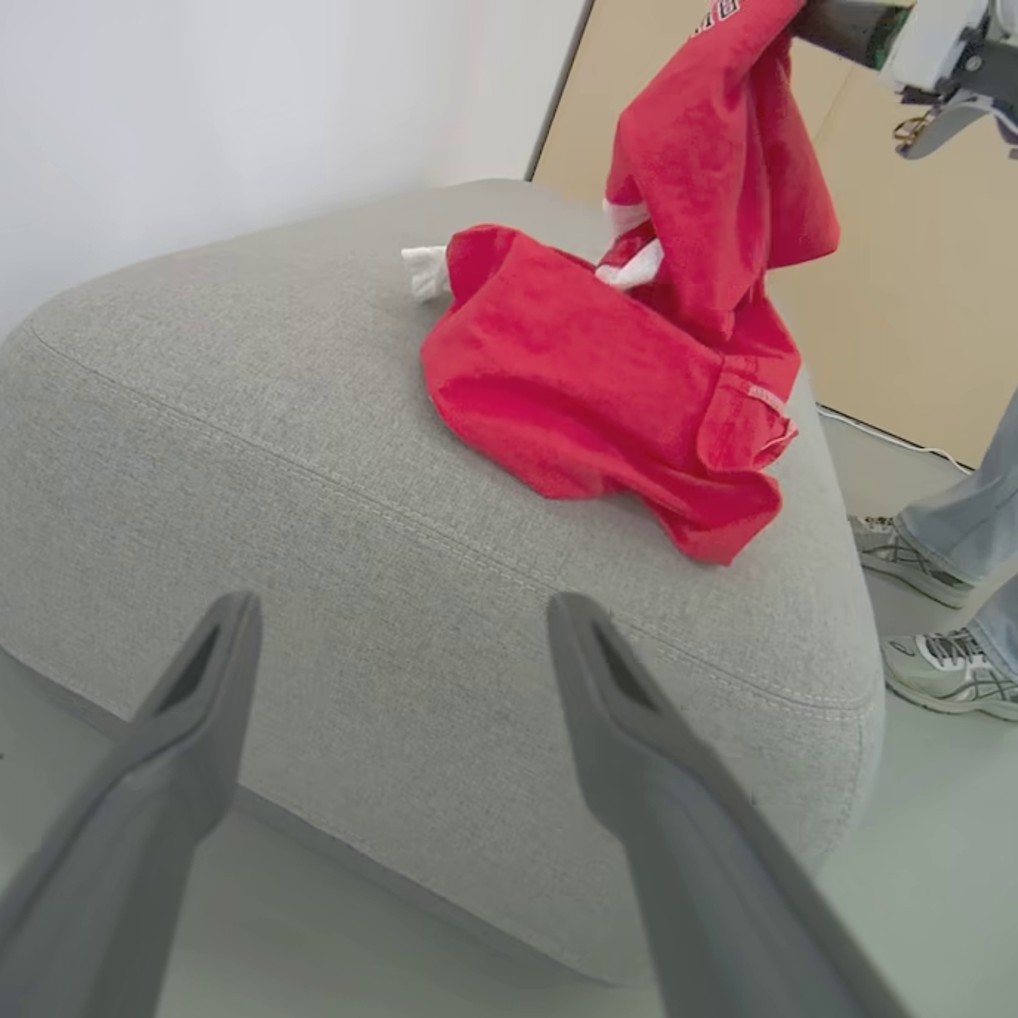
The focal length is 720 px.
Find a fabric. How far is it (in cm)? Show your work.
Position in the image: (213, 453)
Endpoints: (71, 291), (870, 782)
Apparent size = √((870 − 71)² + (782 − 291)²) = 938 px
Physical size ≈ 49.5 cm
Depth = focal length × physical size ÷ apparent size = 720 × 49.5 ÷ 938 = 38.0 cm
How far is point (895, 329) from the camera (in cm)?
155.8
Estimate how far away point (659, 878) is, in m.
0.069
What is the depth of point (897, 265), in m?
1.503
